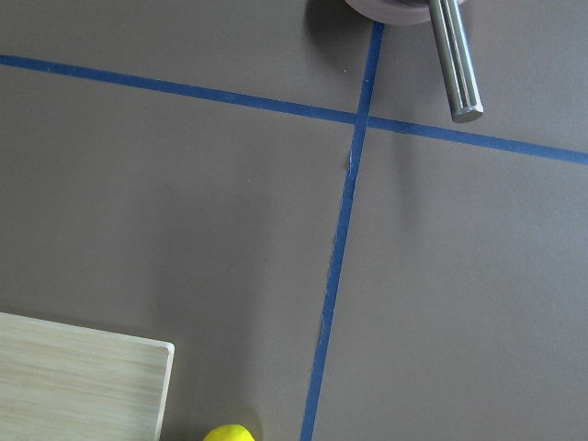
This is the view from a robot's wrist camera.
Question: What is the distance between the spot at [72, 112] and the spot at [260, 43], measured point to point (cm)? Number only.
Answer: 18.3

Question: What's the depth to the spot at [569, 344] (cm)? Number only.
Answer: 37.4

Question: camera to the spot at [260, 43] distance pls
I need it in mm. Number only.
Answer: 389

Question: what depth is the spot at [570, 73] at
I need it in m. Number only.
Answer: 0.385

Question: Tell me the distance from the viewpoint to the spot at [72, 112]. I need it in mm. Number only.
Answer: 387

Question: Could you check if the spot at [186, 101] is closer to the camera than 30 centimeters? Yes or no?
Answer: No.

